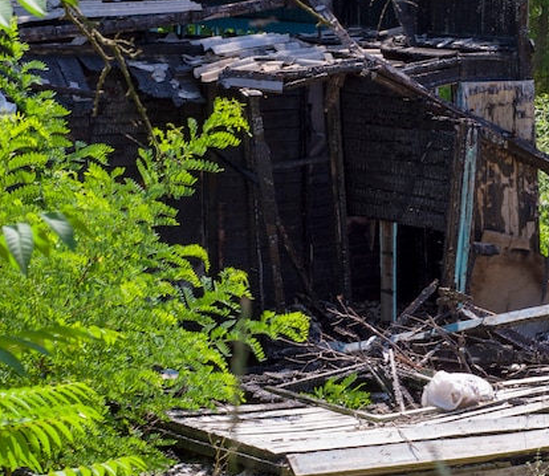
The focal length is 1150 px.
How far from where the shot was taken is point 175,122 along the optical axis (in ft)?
33.1

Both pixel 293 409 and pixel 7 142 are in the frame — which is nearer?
pixel 7 142

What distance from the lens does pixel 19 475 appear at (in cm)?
648

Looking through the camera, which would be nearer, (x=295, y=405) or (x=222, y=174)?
(x=295, y=405)

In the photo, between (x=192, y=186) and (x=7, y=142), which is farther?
(x=192, y=186)

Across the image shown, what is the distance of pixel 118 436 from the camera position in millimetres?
6177

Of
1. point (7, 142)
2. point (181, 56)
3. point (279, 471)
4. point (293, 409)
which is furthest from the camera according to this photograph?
point (181, 56)

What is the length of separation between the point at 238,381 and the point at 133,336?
3.31 m

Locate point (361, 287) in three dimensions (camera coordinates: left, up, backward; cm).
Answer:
(-87, -49, -1147)

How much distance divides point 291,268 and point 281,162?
41.5 inches

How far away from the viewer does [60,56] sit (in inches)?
370

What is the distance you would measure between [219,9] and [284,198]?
1.85 metres

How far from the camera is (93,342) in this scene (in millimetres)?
5435

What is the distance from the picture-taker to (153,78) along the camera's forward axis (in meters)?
9.52

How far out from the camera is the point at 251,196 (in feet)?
34.2

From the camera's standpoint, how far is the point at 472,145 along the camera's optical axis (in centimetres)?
1026

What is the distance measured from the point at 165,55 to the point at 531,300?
4326 mm

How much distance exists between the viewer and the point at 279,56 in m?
9.85

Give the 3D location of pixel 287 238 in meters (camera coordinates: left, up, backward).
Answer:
(-0.11, 0.00, -10.32)

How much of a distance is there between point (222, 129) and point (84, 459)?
4.53 metres

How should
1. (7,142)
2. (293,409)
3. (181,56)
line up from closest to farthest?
(7,142)
(293,409)
(181,56)

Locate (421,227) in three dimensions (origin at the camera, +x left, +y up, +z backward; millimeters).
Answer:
(-1393, 102, -10929)

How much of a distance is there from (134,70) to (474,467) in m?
4.32
